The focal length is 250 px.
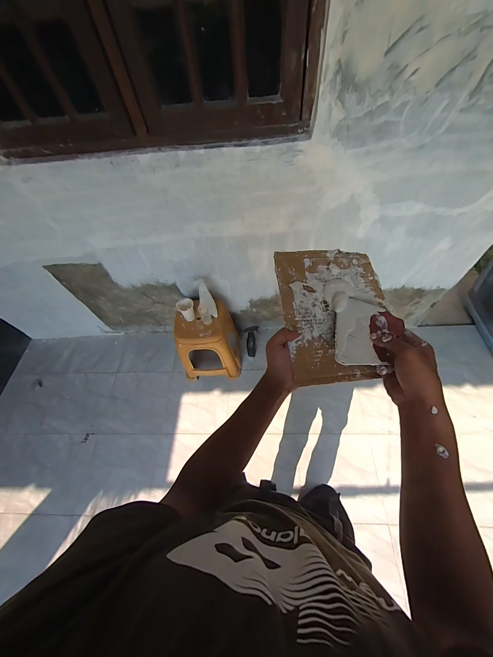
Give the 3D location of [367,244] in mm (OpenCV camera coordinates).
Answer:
(550, -386, 1126)

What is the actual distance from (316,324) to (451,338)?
164.5 cm

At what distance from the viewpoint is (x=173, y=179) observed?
2.992ft

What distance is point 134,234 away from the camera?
1123mm

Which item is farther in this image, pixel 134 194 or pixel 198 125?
pixel 134 194

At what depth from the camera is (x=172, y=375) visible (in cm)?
166.2

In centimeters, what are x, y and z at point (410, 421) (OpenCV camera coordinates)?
(21.6, 12.3, 32.5)

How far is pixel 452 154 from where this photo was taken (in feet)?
2.676

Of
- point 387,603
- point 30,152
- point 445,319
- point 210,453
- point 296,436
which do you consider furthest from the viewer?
point 445,319

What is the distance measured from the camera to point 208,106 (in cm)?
76.4

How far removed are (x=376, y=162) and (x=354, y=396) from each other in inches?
44.63

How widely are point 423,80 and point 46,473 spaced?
2.265 m

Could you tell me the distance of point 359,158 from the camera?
0.833 m

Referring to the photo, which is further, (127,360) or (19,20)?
(127,360)

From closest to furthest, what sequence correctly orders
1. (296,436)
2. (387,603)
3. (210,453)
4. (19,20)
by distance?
(387,603), (210,453), (19,20), (296,436)

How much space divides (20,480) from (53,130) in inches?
65.99

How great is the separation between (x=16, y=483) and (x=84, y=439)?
36.1 centimetres

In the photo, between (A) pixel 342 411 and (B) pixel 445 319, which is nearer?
(A) pixel 342 411

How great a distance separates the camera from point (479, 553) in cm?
28.1

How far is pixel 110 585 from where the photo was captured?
0.194 m

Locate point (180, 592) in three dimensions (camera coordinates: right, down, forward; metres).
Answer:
(-0.052, 0.208, 0.194)

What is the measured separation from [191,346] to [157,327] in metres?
0.587

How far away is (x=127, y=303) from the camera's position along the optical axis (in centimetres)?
155.9
